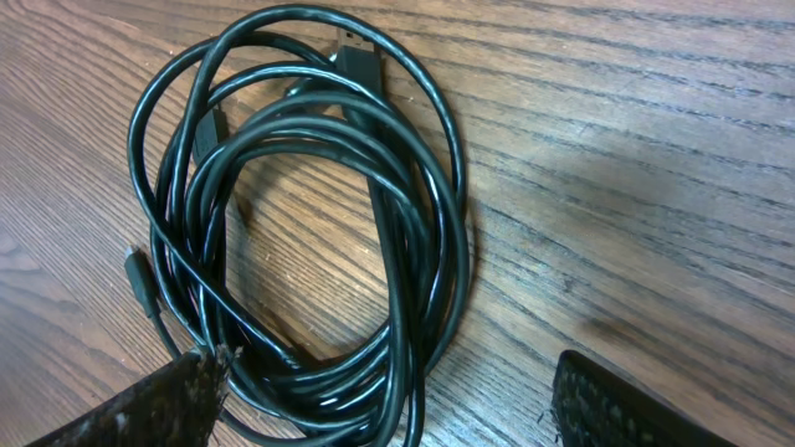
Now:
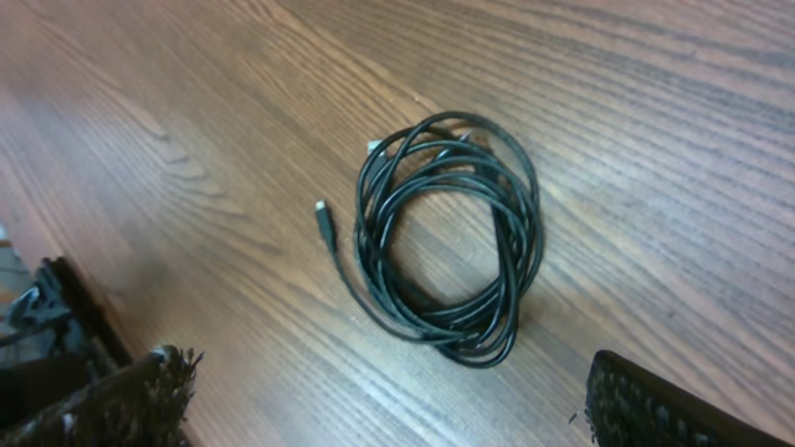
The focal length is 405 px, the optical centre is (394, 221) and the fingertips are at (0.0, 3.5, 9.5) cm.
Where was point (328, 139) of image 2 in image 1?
[96, 142]
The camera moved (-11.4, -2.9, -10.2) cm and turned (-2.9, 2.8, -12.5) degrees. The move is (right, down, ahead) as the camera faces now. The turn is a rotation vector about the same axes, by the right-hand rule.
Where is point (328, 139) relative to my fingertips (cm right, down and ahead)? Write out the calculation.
Match in image 1: (96, 142)
Lens distortion: small
Corrected for the turn = (96, 142) rotated by (2.9, -2.8, 12.5) degrees = (88, 49)
Shift in x = 88 − 328 = -240 px
Pixels from centre = 88 − 394 = -306 px
Depth = (focal length × move right − pixels from centre × move ahead) / shift = (405 × (-11.4) − (-306) × (-10.2)) / (-240) = (-4617 − 3121.2) / (-240) = -7738.2 / (-240) = 32.2 cm
Right of the camera = (x − centre x) × depth / focal length = (328 − 394) × 32.2 / 405 = -5.2 cm
Down from the camera = (y − centre y) × depth / focal length = (139 − 221) × 32.2 / 405 = -6.5 cm
Offset = (right, down, depth) − fingertips = (-5.2, -6.5, 32.2) − (0.0, 3.5, 9.5) = (-5.2, -10.0, 22.7) cm
Would the fingertips close on that exact spot? no
